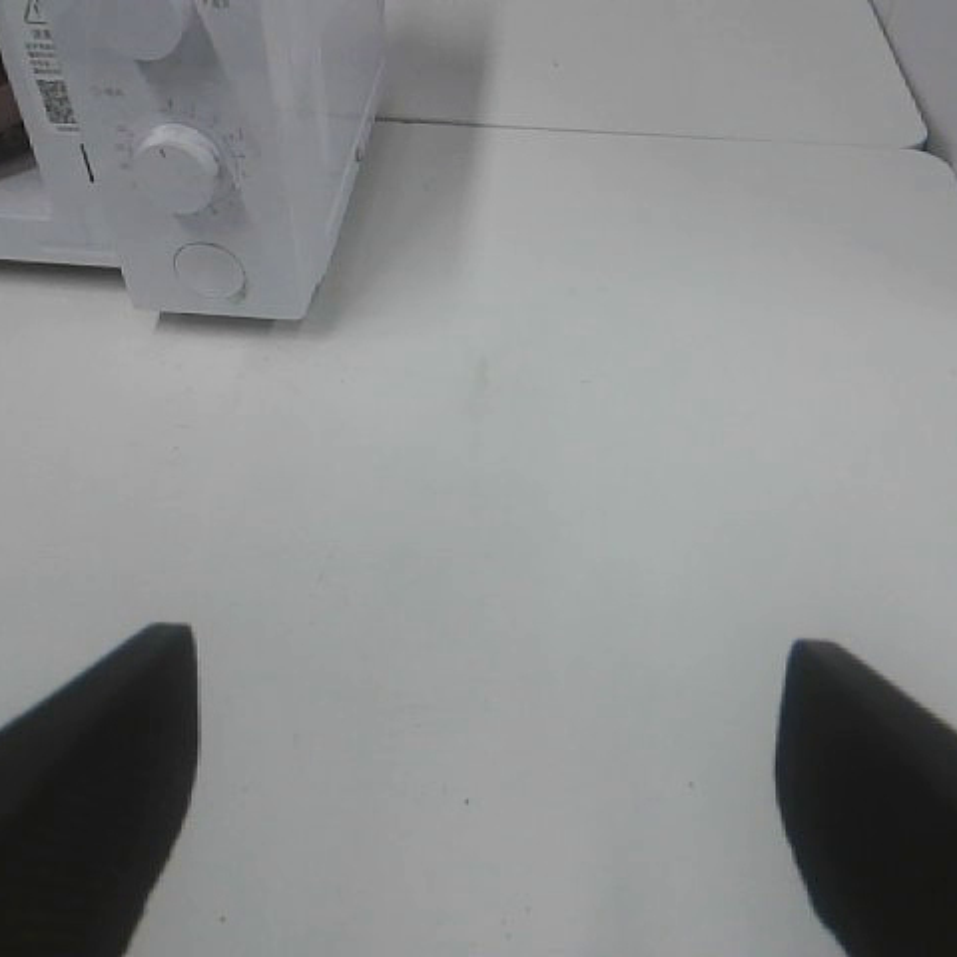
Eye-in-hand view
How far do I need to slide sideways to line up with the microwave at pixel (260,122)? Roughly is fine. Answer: Left 10 cm.
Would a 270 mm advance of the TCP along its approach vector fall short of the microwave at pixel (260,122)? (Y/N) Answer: Y.
